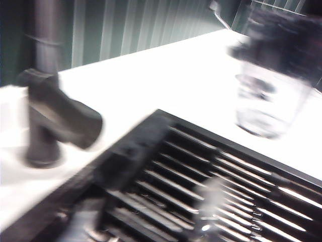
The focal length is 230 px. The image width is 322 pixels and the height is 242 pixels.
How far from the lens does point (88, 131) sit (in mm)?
211

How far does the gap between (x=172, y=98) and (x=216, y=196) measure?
9.79 inches

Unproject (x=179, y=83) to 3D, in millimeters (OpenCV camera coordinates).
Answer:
(39, -107, 638)

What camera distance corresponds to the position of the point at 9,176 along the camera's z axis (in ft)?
0.797

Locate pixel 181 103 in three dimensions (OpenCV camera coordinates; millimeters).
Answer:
(38, -40, 526)

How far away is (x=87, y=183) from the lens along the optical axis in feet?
0.839

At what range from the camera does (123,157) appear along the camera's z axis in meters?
0.306

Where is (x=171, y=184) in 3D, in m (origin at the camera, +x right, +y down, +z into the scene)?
(0.010, 0.107, 0.389)

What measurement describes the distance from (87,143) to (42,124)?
0.051 meters

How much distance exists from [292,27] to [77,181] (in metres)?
0.273

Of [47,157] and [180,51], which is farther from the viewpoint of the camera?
[180,51]

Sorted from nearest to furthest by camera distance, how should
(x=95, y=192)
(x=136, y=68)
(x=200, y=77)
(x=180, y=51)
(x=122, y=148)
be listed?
1. (x=95, y=192)
2. (x=122, y=148)
3. (x=136, y=68)
4. (x=200, y=77)
5. (x=180, y=51)

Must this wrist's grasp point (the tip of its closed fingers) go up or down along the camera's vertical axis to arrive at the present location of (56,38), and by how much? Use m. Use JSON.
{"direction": "up", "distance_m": 0.115}

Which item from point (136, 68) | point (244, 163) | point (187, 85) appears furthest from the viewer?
point (187, 85)

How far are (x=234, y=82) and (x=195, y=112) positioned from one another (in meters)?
0.354

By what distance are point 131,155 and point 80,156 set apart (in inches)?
2.61

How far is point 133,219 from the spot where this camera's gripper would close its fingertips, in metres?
0.192

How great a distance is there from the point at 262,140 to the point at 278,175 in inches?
4.28

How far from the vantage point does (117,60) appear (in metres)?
0.487

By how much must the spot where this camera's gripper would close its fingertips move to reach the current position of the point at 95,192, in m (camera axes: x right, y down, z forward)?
(-0.070, 0.042, 0.165)

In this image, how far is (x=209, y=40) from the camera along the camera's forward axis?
129.7 cm

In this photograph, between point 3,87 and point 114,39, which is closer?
point 3,87

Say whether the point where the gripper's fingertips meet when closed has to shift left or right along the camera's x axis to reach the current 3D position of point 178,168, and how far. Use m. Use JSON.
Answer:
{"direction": "right", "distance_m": 0.033}

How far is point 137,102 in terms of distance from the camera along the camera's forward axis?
475 millimetres

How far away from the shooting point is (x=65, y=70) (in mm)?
367

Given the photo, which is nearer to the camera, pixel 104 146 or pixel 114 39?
pixel 104 146

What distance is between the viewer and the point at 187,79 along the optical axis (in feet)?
2.257
